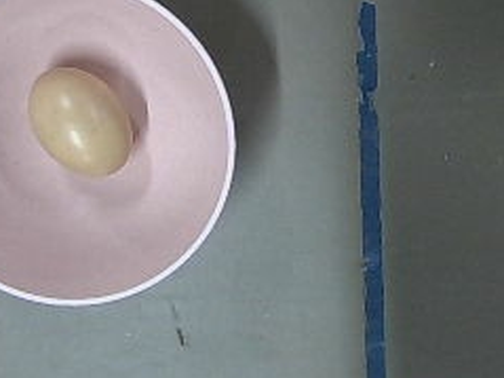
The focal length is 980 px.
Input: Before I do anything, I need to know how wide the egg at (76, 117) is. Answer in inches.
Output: about 1.6 inches
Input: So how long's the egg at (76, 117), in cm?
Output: about 5.8 centimeters
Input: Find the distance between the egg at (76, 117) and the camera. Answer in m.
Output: about 0.469 meters
